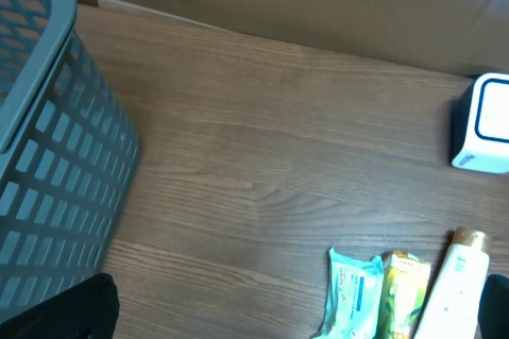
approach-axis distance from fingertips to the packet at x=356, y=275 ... 27 centimeters
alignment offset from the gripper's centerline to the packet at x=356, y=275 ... 8 centimeters to the right; 24 centimeters down
